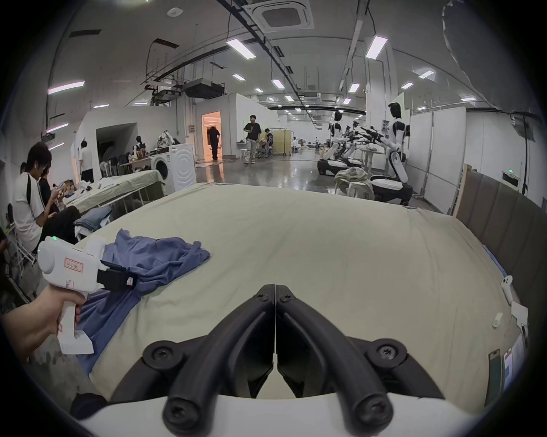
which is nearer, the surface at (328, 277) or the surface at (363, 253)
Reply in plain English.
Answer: The surface at (328, 277) is nearer the lens.
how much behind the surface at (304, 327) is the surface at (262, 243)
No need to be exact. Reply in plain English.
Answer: Looks like 40 cm.
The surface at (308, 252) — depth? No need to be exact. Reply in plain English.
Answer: Roughly 43 cm from the viewpoint.
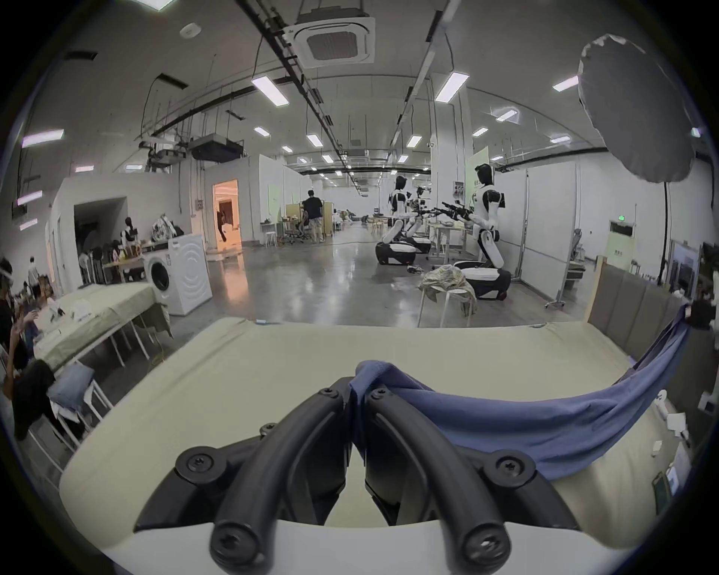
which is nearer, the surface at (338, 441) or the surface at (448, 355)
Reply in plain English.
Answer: The surface at (338, 441) is nearer the lens.
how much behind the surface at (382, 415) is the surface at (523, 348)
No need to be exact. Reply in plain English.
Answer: Looks like 61 cm.
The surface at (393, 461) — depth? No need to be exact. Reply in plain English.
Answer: Roughly 6 cm from the viewpoint.
